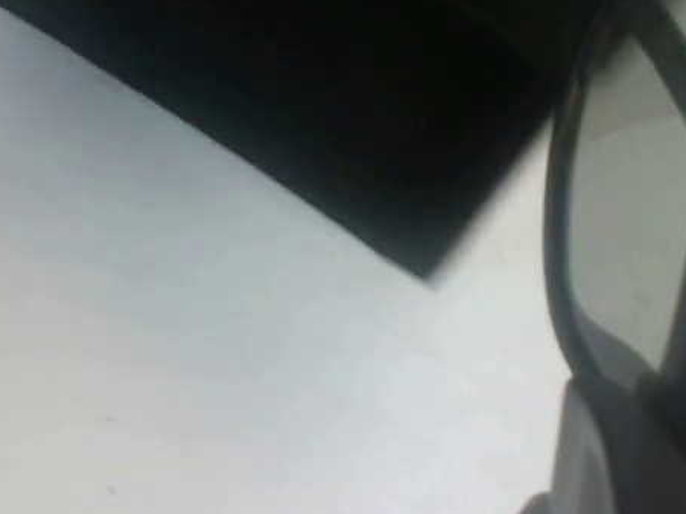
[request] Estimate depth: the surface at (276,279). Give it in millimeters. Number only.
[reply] 277
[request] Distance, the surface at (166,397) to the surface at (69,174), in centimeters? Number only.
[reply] 7.7
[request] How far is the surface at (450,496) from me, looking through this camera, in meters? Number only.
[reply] 0.278
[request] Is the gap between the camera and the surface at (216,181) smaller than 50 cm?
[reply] yes
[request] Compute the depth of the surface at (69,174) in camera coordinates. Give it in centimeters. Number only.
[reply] 28.2
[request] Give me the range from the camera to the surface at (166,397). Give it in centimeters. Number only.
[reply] 28.9
